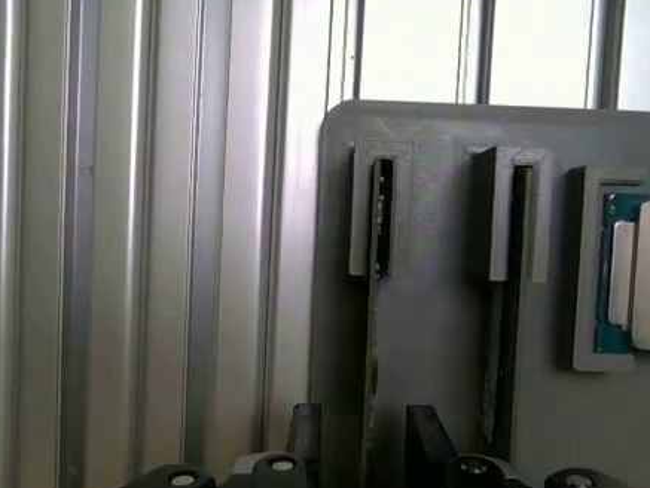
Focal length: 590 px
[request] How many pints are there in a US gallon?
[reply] There are 8 pints in a US gallon.
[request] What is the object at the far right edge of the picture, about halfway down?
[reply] It looks like a computer chip, with a blue-green board and a silver metal cover.
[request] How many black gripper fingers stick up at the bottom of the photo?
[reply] Two fingers.
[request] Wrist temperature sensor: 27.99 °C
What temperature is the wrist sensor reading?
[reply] 27.99 °C
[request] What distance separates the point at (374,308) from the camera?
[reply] Looks like 6.2 inches.
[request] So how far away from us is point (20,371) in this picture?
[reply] Looks like 7.2 inches.
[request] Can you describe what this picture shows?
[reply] A robot gripper is in front of a grey panel with raised holders for thin parts and a chip-like piece, with ridged silvery metal behind it.
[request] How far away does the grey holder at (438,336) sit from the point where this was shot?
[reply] Its depth is about 6.9 inches.
